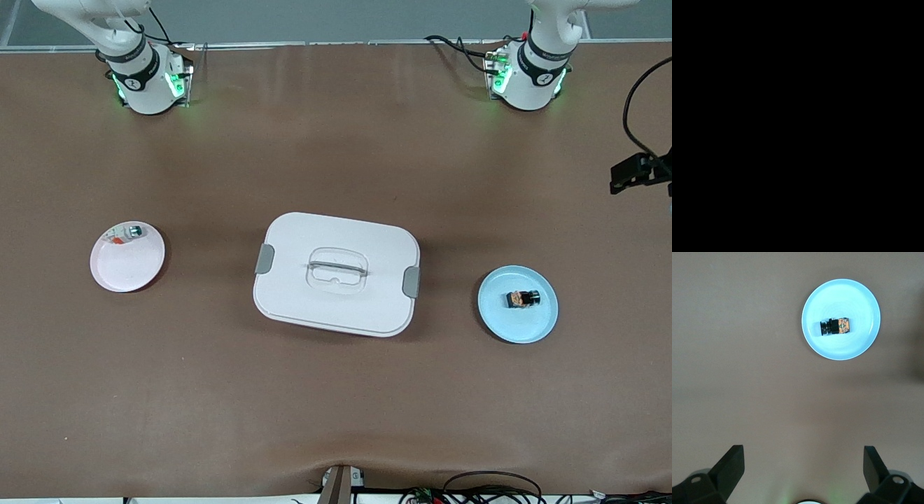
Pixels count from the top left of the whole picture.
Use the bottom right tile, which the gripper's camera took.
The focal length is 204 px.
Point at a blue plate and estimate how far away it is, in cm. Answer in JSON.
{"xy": [862, 336], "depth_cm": 50.3}
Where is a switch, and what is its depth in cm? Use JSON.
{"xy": [835, 327], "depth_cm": 47.3}
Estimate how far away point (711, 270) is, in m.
0.466
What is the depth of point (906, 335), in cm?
50.9
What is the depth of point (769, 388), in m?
0.548
